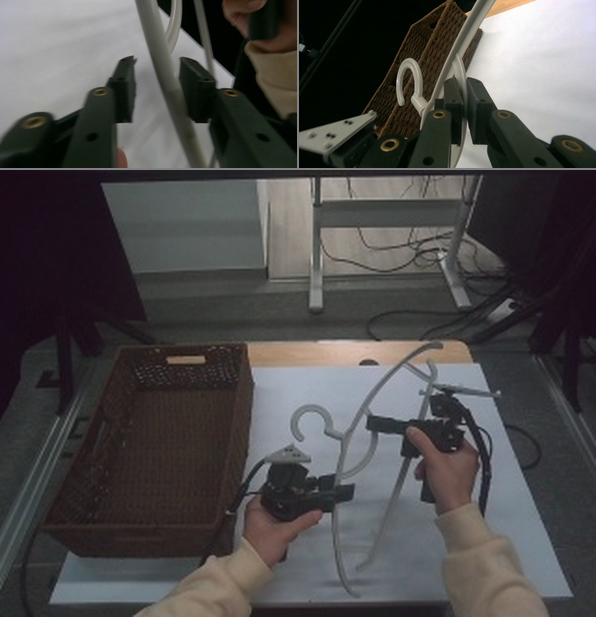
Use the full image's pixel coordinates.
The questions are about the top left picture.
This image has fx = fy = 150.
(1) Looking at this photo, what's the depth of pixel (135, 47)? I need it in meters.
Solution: Close to 0.280 m.
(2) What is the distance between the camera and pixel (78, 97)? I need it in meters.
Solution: 0.179 m.
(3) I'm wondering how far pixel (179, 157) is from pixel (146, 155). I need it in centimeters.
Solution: They're about 5.1 cm apart.
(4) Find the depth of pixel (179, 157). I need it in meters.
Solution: It's roughly 0.205 m from the lens.
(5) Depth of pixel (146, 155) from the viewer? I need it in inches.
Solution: I'd say 7.2 in.
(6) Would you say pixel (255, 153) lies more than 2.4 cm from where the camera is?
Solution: Yep
